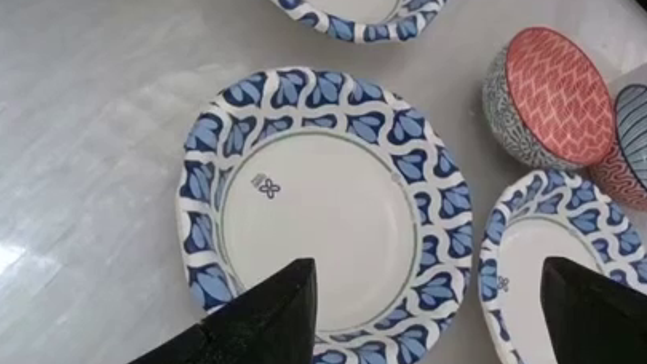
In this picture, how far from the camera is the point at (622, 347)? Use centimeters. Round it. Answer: 7 centimeters
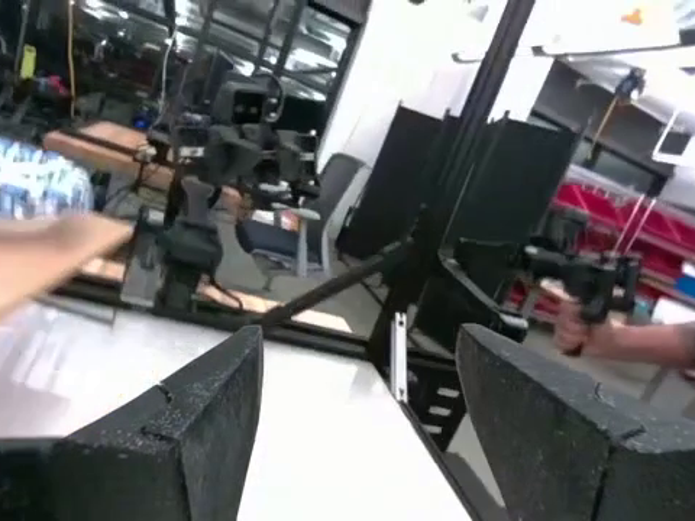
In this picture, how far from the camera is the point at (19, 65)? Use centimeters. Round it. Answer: 377 centimeters
